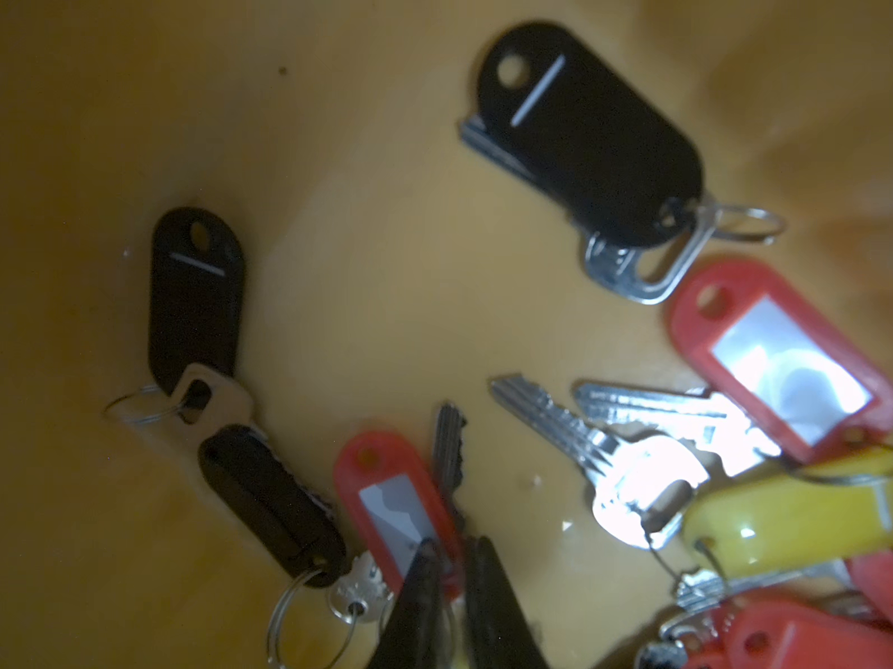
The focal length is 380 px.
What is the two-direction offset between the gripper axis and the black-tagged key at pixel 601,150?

The move is 2.9 centimeters right and 8.6 centimeters up.

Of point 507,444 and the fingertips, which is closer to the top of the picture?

Point 507,444 is closer to the top edge than the fingertips.

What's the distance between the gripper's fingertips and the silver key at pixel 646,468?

5.1 centimeters away.

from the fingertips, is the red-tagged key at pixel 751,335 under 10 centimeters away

Yes

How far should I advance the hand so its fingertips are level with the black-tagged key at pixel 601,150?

1.9 centimeters more.

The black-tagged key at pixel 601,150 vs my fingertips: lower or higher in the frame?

The black-tagged key at pixel 601,150 is higher in the frame.

